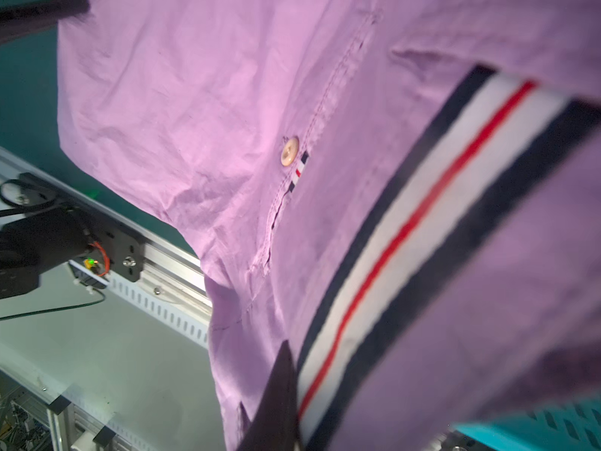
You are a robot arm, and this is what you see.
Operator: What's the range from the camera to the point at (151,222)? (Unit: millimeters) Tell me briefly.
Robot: Depth: 299 mm.
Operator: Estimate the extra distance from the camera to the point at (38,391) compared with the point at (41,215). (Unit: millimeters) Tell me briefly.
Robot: I'd say 290 mm.
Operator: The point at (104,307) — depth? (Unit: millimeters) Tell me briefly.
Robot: It's about 388 mm away.
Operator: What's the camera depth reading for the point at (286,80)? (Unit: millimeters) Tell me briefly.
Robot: It's about 188 mm away.
